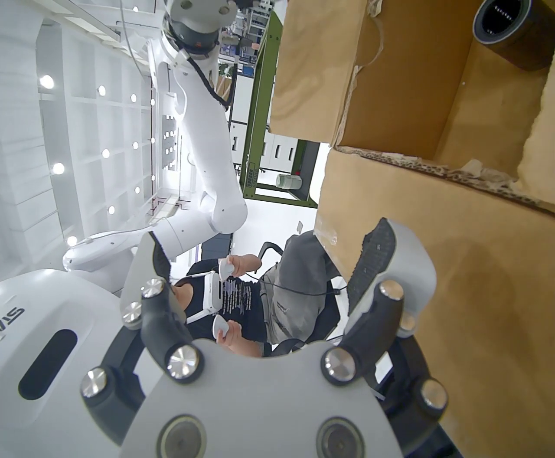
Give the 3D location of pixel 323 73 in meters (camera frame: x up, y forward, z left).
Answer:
(0.190, 0.260, -0.072)

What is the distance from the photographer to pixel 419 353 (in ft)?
0.231

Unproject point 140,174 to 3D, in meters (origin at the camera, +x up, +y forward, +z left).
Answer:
(1.218, 5.564, 3.476)

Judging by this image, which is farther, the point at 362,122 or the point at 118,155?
the point at 118,155

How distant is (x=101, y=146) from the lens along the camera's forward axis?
417.6 cm

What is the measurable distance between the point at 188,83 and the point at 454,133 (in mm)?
367

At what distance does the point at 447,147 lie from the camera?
0.253m

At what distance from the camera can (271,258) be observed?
1231 mm

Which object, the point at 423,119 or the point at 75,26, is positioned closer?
the point at 423,119

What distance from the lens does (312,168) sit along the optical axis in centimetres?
110.6

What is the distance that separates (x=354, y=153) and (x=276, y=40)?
79.7 centimetres

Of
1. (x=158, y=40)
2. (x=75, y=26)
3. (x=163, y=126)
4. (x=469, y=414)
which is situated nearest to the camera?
(x=469, y=414)

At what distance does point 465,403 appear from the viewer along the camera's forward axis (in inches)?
3.55

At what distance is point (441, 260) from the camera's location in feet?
0.376

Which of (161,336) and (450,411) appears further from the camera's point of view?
(450,411)

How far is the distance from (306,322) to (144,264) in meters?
0.796

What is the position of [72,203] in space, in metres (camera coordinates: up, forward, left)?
(0.294, 3.728, 3.660)

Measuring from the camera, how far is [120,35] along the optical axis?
3.823 metres

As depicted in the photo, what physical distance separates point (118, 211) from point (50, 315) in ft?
19.110

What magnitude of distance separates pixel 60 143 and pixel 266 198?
14.343 ft

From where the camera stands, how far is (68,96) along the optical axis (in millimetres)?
3288

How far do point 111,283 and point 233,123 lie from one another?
169.4 cm

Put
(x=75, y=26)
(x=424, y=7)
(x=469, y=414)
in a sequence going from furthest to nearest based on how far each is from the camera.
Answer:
(x=75, y=26) > (x=424, y=7) > (x=469, y=414)
